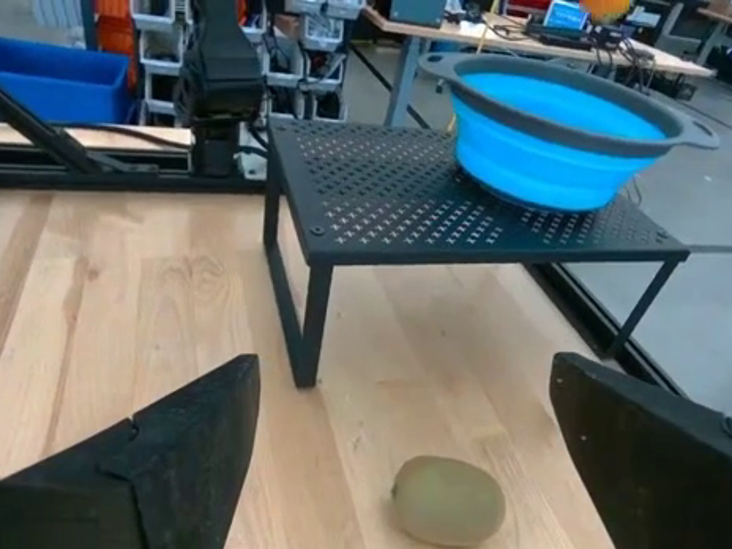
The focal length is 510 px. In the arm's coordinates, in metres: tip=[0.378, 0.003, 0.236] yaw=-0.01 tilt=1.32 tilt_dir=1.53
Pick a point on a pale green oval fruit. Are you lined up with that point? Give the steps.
Pale green oval fruit: pixel (448, 496)
Going straight down, the gripper lands: below the image
Error right in the image ~ 0.073 m
Error up in the image ~ 0.101 m
Image right, in the arm's axes = (cos(yaw), sin(yaw)) = (cos(-0.01), sin(-0.01)) = (1.000, -0.010)
Image up, in the arm's axes = (-sin(yaw), cos(yaw)) = (0.010, 1.000)
Move = error right * image right + error up * image up = 0.073 * (1.000, -0.010) + 0.101 * (0.010, 1.000) = (0.074, 0.100) m
Goal = tip + move = (0.378, 0.003) + (0.074, 0.100) = (0.452, 0.103) m
Distance to move = sqrt(0.074**2 + 0.100**2) = 0.124 m
Lined up (within 0.02 m)? 0.124 >= 0.02, so no
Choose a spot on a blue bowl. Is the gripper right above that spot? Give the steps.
Blue bowl: pixel (560, 131)
Going straight down, the gripper lands: below the image
Error right in the image ~ 0.131 m
Error up in the image ~ 0.264 m
Image right, in the arm's axes = (cos(yaw), sin(yaw)) = (cos(-0.01), sin(-0.01)) = (1.000, -0.010)
Image up, in the arm's axes = (-sin(yaw), cos(yaw)) = (0.010, 1.000)
Move = error right * image right + error up * image up = 0.131 * (1.000, -0.010) + 0.264 * (0.010, 1.000) = (0.134, 0.263) m
Goal = tip + move = (0.378, 0.003) + (0.134, 0.263) = (0.512, 0.266) m
Distance to move = sqrt(0.134**2 + 0.263**2) = 0.295 m
Lined up (within 0.02 m)? 0.295 >= 0.02, so no
